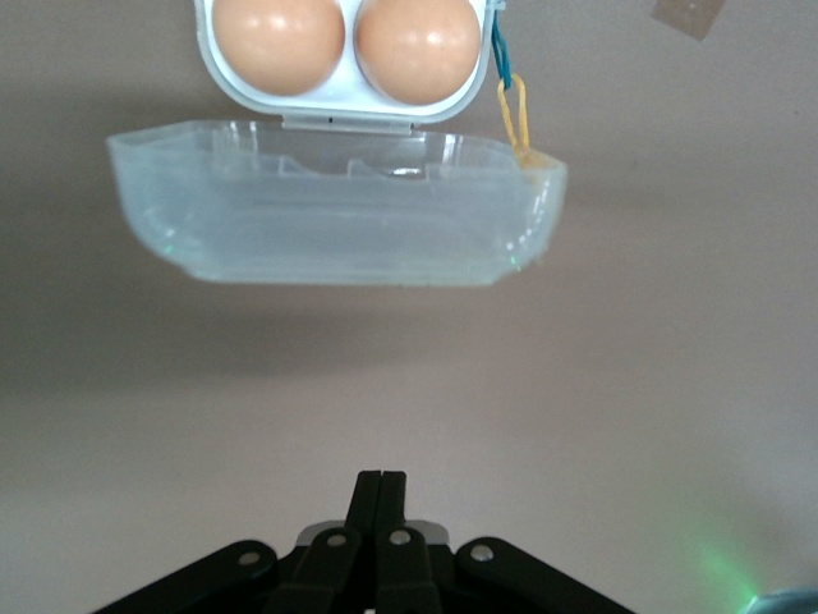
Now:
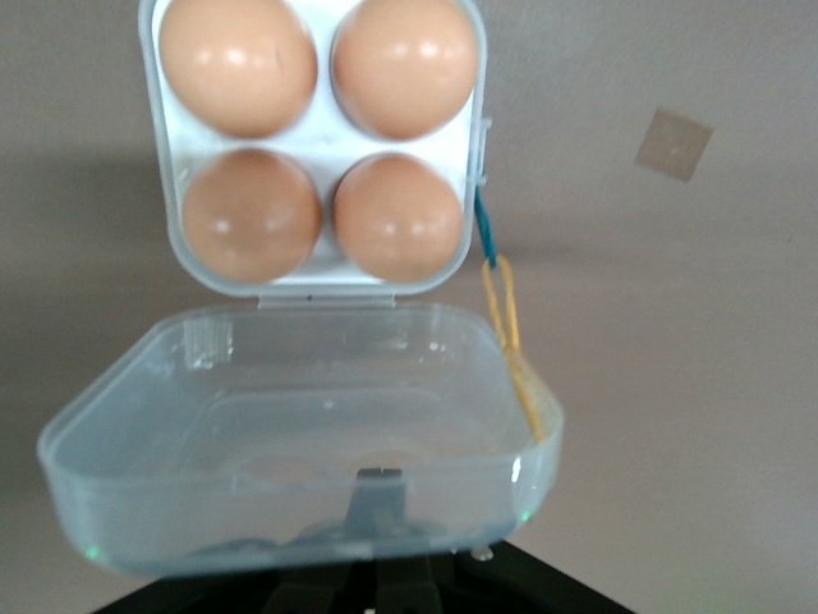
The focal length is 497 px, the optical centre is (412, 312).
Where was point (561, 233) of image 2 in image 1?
[573, 89]
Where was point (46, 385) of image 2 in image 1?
[73, 221]
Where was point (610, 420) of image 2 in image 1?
[608, 291]
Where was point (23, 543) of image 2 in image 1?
[56, 379]
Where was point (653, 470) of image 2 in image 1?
[645, 345]
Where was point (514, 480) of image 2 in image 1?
[526, 205]
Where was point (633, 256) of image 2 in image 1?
[642, 119]
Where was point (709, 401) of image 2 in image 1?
[704, 278]
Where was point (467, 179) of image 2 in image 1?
[486, 7]
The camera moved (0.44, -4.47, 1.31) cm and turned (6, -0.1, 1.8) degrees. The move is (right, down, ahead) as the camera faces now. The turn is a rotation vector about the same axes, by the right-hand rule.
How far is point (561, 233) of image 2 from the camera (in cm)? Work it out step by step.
Match in image 1: (573, 89)
Lens distortion: small
Without the rotation = (573, 89) rotated by (-6, 0.1, -1.8) degrees = (561, 144)
Shift in y = 144 - 233 = -89 px
Pixels from centre = 144 - 312 = -168 px
Depth = (focal length × move down - pixels from centre × move ahead) / shift = (497 × (-4.47) - (-168) × 1.31) / (-89) = (-2221.59 - (-220.08)) / (-89) = -2001.51 / (-89) = 22.5 cm
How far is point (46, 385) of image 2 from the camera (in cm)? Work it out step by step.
Match in image 1: (73, 221)
Lens distortion: small
Without the rotation = (73, 221) rotated by (-6, 0.1, -1.8) degrees = (77, 285)
Shift in y = 285 - 385 = -100 px
Pixels from centre = 285 - 312 = -27 px
Depth = (focal length × move down - pixels from centre × move ahead) / shift = (497 × (-4.47) - (-27) × 1.31) / (-100) = (-2221.59 - (-35.37)) / (-100) = -2186.22 / (-100) = 21.9 cm
